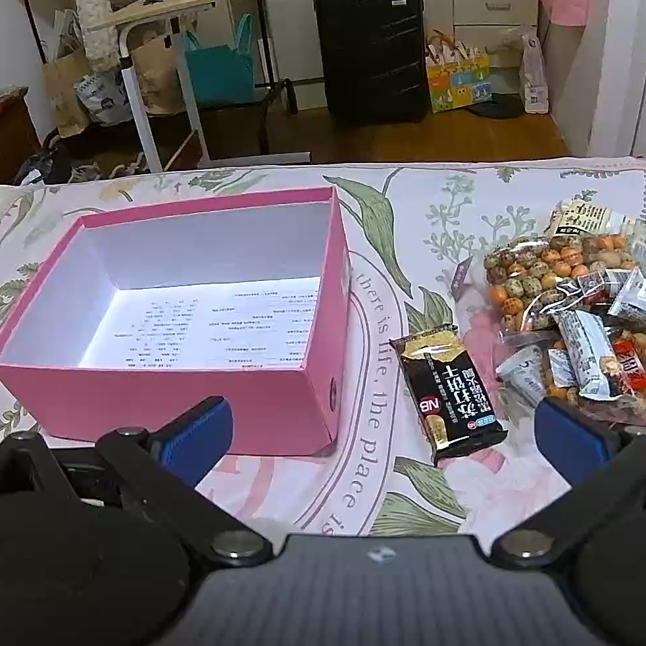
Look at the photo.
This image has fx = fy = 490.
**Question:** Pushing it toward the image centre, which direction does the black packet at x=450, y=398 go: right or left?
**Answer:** Left

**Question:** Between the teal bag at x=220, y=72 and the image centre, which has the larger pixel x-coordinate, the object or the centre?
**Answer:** The centre

